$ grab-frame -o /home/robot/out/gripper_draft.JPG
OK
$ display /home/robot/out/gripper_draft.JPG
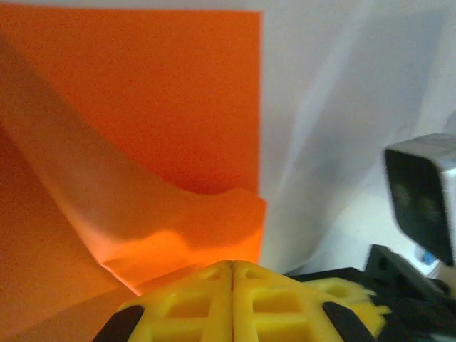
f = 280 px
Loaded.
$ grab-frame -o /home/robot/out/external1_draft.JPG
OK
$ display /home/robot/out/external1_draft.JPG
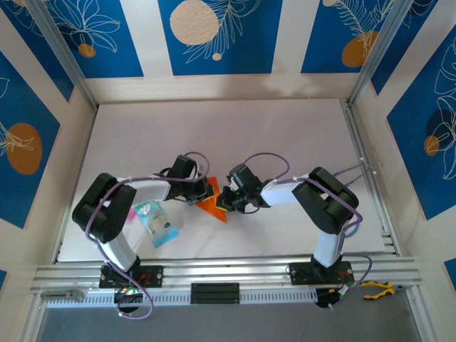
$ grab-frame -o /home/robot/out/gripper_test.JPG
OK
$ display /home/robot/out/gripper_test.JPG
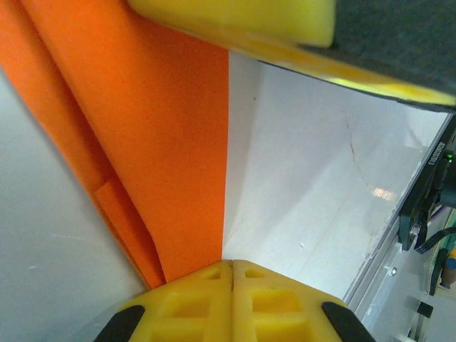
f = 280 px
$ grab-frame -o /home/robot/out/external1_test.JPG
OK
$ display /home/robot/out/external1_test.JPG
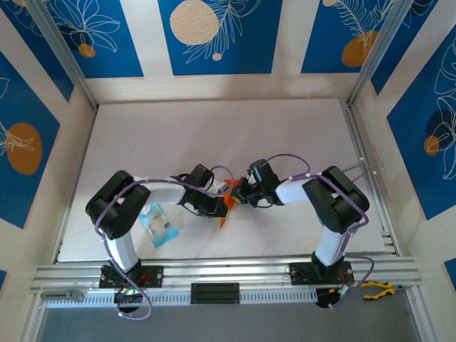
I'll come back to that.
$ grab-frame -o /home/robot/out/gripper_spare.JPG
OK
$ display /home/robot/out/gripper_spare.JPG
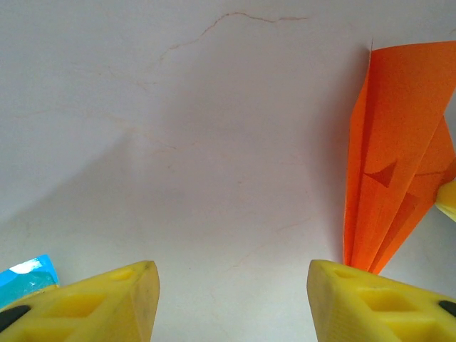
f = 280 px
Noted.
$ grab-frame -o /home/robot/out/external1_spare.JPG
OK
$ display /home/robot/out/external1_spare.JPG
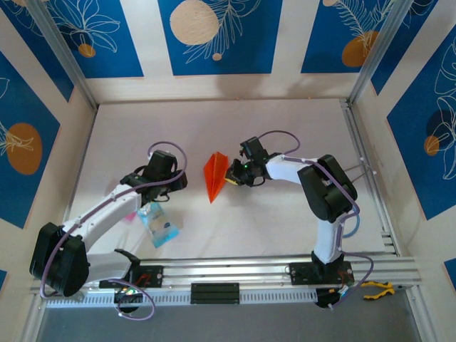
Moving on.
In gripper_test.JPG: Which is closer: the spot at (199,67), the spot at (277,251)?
spot at (199,67)
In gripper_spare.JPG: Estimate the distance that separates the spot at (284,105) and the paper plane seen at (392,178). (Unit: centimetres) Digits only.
9.2
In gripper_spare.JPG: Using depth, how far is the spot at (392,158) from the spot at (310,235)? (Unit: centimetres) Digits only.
7.9
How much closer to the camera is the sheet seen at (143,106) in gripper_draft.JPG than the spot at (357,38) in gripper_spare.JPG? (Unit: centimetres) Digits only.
16.8
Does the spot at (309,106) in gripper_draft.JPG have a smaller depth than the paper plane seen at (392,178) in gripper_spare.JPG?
yes
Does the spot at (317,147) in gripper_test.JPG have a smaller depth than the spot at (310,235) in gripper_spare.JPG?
yes
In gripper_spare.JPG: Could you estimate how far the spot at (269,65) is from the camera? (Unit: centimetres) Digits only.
21.8
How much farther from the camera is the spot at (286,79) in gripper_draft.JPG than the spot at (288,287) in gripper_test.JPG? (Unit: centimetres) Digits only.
3.3
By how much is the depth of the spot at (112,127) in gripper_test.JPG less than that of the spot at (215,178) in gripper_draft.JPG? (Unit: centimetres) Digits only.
4.1
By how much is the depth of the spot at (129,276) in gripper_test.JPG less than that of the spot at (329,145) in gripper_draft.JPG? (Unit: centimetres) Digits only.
6.9
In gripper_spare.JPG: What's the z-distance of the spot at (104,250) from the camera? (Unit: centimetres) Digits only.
17.7
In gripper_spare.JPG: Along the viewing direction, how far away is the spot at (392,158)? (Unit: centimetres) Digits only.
19.3
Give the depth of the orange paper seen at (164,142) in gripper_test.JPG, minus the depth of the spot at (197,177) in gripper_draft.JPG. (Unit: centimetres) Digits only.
-2.6
